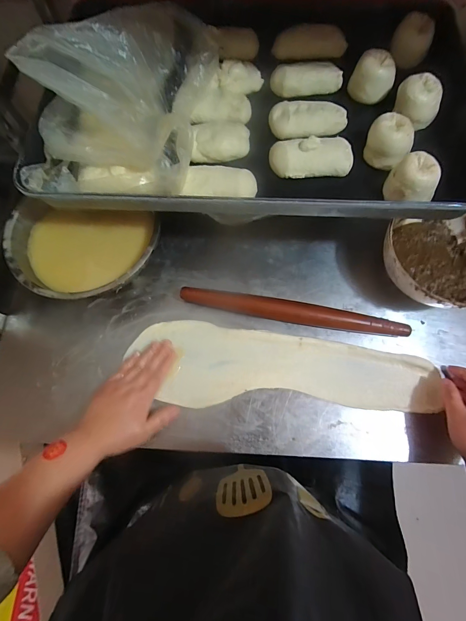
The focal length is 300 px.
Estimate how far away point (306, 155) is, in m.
0.395
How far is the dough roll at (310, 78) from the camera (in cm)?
45.7
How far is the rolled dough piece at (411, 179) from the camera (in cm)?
37.9
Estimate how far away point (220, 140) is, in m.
0.410
